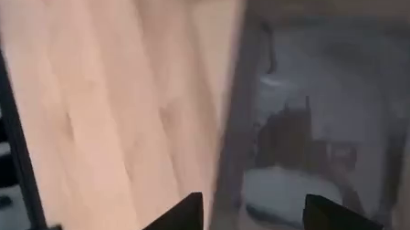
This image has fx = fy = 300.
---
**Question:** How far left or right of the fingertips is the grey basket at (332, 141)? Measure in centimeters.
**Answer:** 7.1 centimeters to the right

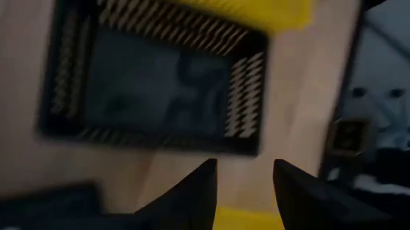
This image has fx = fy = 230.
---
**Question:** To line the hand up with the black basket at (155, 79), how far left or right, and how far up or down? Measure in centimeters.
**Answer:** 7.9 centimeters to the left and 2.7 centimeters up

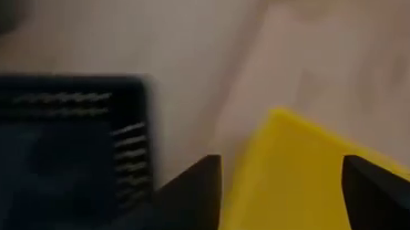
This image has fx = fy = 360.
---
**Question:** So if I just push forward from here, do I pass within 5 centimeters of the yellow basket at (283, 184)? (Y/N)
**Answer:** N

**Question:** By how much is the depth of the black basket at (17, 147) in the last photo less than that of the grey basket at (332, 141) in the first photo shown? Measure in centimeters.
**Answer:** 3.9 centimeters

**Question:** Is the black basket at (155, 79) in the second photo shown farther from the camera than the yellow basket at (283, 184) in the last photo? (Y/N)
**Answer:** N

